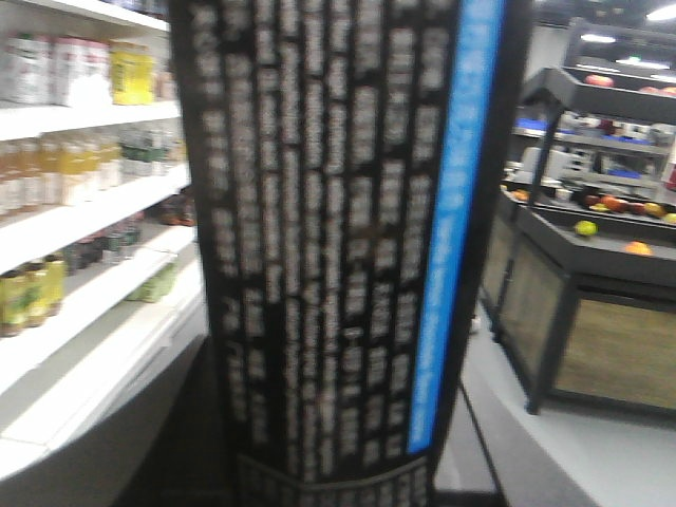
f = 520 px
Say which is nearer to the lens: point (600, 437) or point (224, 372).
[a] point (224, 372)
[b] point (600, 437)
[a] point (224, 372)

is point (143, 265) nearer to camera compared to point (19, 401)
[a] No
[b] Yes
[a] No

Say the depth of point (340, 316).
[a] 7 centimeters
[b] 3 centimeters
[a] 7 centimeters

